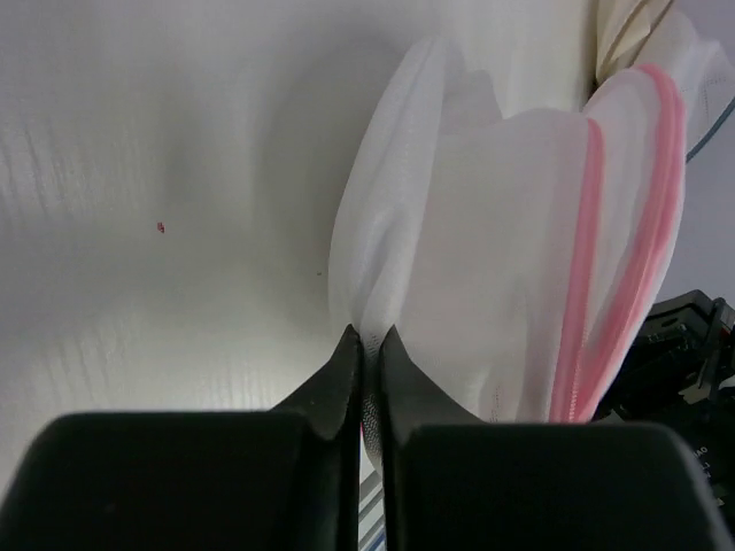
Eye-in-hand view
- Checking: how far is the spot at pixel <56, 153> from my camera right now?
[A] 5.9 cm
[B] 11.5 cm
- [B] 11.5 cm
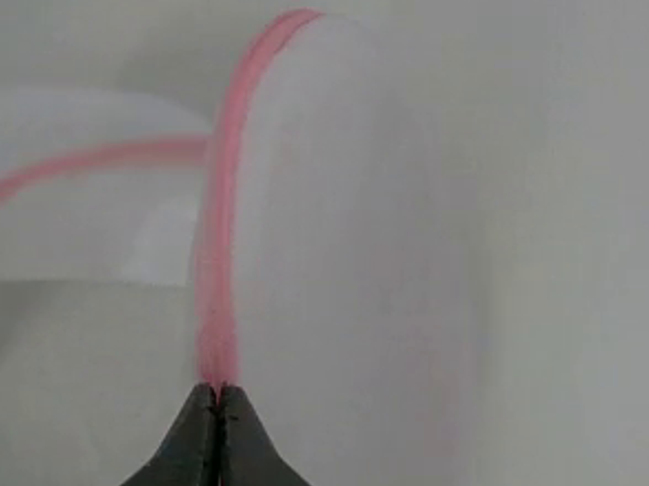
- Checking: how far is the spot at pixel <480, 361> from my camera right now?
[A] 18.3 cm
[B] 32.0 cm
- [B] 32.0 cm
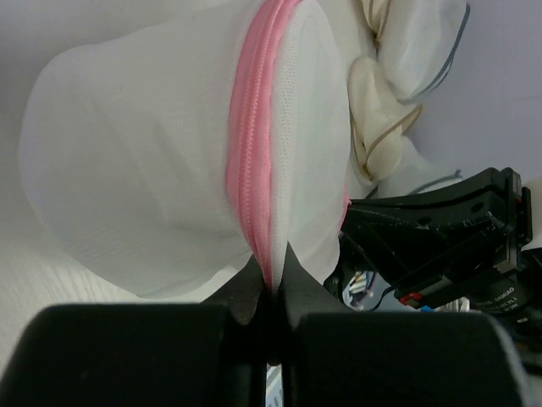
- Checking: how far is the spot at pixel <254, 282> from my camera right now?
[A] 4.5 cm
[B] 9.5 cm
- [B] 9.5 cm
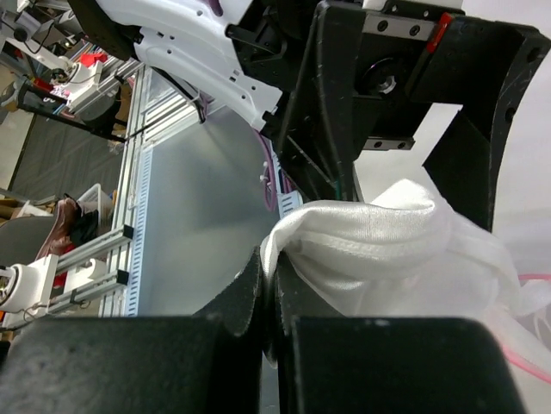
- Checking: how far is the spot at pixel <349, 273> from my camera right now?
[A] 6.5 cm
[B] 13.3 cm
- [B] 13.3 cm
